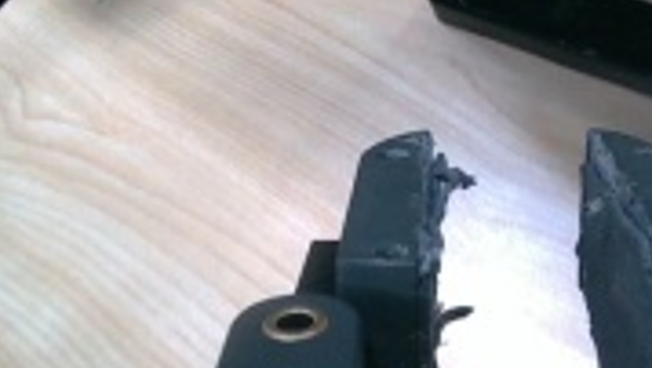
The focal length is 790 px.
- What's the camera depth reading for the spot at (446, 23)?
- I'd say 30.2 centimeters.
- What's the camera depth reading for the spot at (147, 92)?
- I'd say 36.6 centimeters.
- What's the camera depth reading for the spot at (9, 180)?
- I'd say 38.1 centimeters.
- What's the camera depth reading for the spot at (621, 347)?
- I'd say 8.1 centimeters.
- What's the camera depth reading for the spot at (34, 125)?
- I'd say 39.5 centimeters.
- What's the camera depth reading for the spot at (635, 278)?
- I'd say 7.7 centimeters.
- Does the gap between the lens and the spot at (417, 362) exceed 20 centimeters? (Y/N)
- N
